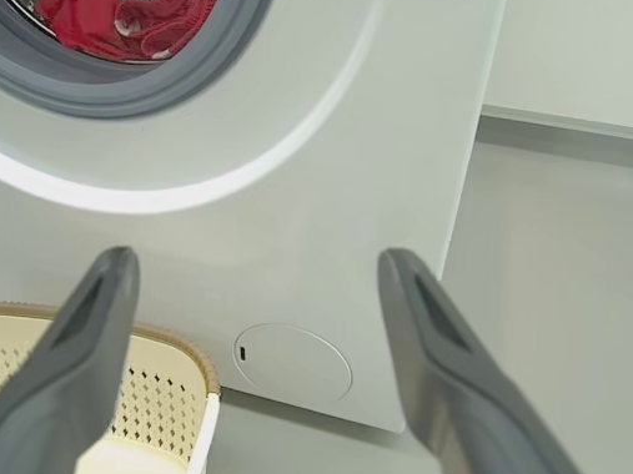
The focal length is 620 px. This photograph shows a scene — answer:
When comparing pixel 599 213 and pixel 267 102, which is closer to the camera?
pixel 267 102

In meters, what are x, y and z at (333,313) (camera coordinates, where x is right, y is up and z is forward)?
(0.012, -0.056, 0.465)

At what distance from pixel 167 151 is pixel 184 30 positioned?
0.09m

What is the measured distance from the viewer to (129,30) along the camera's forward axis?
0.46m

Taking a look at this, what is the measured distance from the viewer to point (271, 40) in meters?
0.36

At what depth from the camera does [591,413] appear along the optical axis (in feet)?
2.02

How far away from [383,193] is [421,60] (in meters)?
0.09

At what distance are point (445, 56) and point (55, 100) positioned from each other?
0.27m

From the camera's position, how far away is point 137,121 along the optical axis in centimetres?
42.1

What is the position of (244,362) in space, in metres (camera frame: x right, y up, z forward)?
(-0.062, -0.106, 0.525)

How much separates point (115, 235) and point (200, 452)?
187mm

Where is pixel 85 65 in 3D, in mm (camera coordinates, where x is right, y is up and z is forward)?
(-176, 132, 448)

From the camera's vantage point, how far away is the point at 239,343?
0.51 metres

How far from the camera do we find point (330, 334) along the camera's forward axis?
1.574ft

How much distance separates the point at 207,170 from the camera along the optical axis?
0.43 metres

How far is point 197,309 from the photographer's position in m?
0.50

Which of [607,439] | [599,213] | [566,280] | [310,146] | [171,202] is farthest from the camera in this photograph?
[599,213]

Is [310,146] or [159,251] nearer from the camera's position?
[310,146]

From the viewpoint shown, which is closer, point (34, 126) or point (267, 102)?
point (267, 102)

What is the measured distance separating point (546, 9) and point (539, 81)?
0.11 m

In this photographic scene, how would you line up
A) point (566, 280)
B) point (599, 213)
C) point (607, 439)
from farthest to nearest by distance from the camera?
point (599, 213) → point (566, 280) → point (607, 439)

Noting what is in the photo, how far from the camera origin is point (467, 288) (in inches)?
28.91

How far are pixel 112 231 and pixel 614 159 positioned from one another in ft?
2.62
